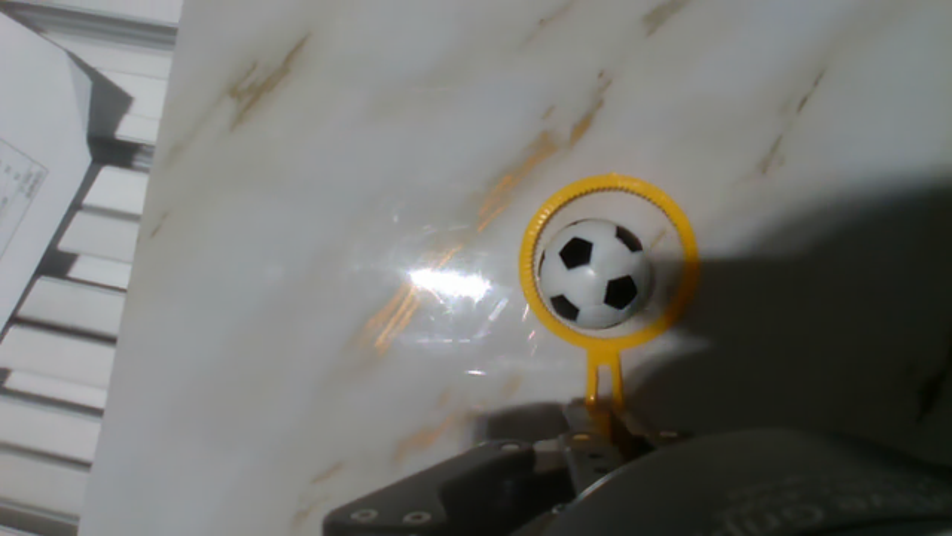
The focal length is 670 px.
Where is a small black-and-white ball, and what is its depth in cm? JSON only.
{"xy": [592, 265], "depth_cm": 19.8}
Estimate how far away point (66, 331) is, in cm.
25.0
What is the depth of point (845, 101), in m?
0.228
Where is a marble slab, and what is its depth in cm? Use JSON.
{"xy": [381, 125], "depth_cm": 24.1}
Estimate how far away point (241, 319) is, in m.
0.242
